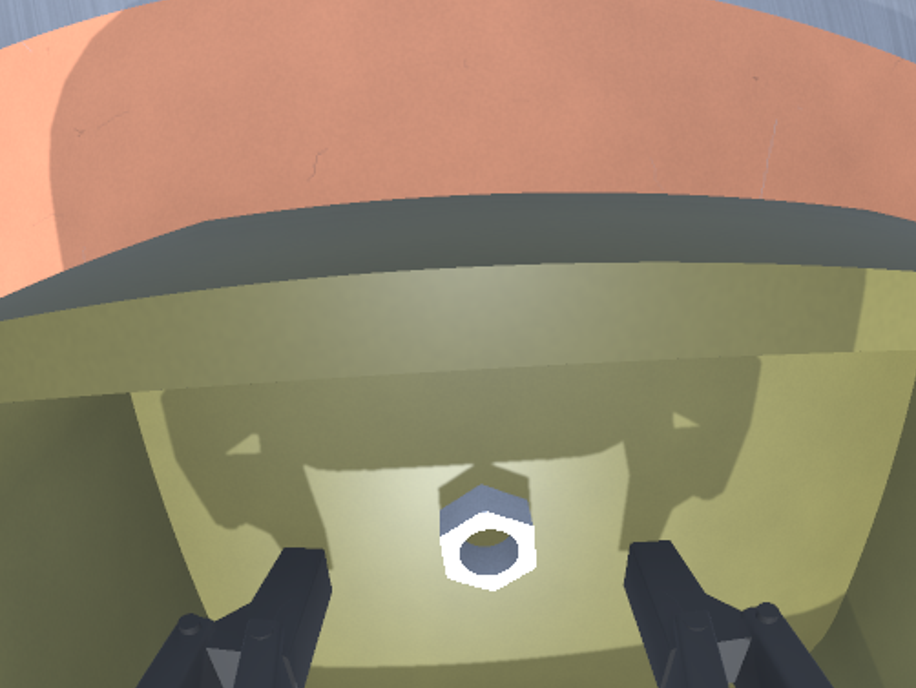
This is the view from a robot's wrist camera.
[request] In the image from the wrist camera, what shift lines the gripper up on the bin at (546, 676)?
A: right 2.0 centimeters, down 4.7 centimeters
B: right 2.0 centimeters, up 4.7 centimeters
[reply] A
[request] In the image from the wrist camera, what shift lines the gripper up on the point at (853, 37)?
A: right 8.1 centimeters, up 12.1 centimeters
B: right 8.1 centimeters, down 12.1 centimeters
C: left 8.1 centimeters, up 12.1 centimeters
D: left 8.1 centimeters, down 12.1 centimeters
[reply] A
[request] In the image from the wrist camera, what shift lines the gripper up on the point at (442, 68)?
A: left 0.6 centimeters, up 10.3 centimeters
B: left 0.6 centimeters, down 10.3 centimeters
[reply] A
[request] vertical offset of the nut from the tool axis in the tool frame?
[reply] Up 0.2 centimeters
